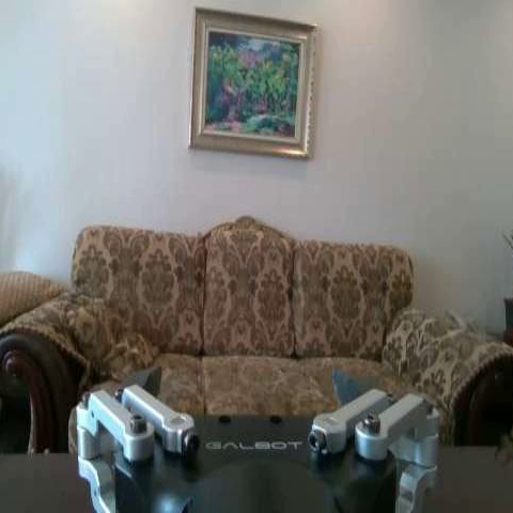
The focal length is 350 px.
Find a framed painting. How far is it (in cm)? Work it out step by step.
Position in the image: (253, 61)
Edge pixels: (193, 80), (312, 86)
Size in the image = √((312 − 193)² + (86 − 80)²) = 119 px
Actual size ≈ 78.3 cm
Distance = focal length × actual size / size in the image = 350 × 78.3 / 119 = 230.3 cm
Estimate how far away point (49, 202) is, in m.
2.175
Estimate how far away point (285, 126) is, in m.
2.302
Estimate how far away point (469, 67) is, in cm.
241.5
